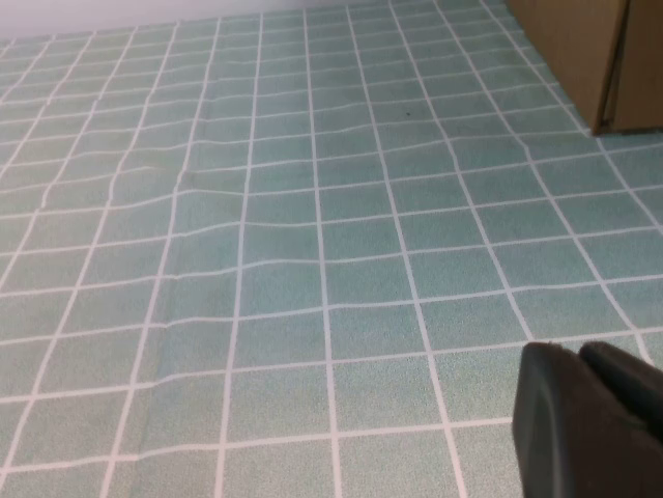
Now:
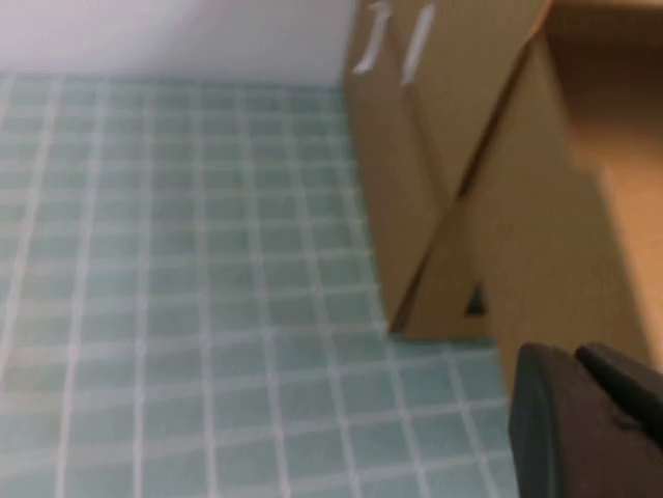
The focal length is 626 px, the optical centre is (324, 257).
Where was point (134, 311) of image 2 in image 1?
[308, 141]
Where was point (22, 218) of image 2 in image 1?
[198, 96]
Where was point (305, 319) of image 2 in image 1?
[491, 131]
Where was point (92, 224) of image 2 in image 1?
[262, 94]
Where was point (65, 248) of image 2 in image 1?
[239, 109]
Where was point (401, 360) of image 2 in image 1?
[615, 149]
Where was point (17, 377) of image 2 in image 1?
[200, 188]
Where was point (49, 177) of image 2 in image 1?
[220, 72]
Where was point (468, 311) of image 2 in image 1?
out of view
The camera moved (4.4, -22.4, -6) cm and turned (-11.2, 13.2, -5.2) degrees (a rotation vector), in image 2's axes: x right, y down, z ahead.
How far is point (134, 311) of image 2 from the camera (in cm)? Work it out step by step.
In image 1: (308, 141)
Lens distortion: small
Corrected for the turn = (308, 141) rotated by (11.2, -13.2, 5.2) degrees = (172, -7)
Shift in y = -7 - 311 = -318 px
Pixels from centre = -7 - 257 = -264 px
Depth = (focal length * move down - pixels from centre * move ahead) / shift = (626 * (-22.4) - (-264) * (-6)) / (-318) = (-14022.4 - 1584) / (-318) = -15606.4 / (-318) = 49.1 cm
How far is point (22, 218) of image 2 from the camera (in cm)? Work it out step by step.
In image 1: (198, 96)
Lens distortion: small
Corrected for the turn = (198, 96) rotated by (11.2, -13.2, 5.2) degrees = (44, -83)
Shift in y = -83 - 218 = -301 px
Pixels from centre = -83 - 257 = -340 px
Depth = (focal length * move down - pixels from centre * move ahead) / shift = (626 * (-22.4) - (-340) * (-6)) / (-301) = (-14022.4 - 2040) / (-301) = -16062.4 / (-301) = 53.4 cm
